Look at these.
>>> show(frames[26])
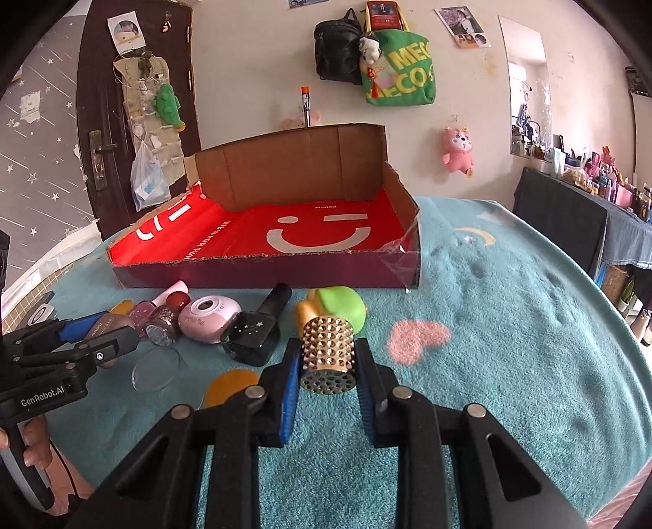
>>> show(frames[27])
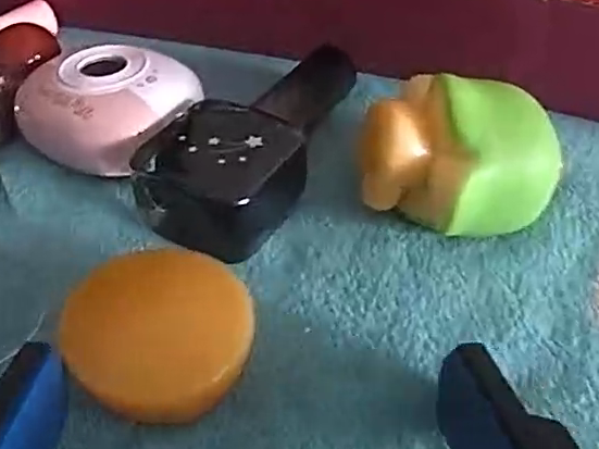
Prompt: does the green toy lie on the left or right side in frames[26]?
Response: Left

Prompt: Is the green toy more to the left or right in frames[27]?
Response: Right

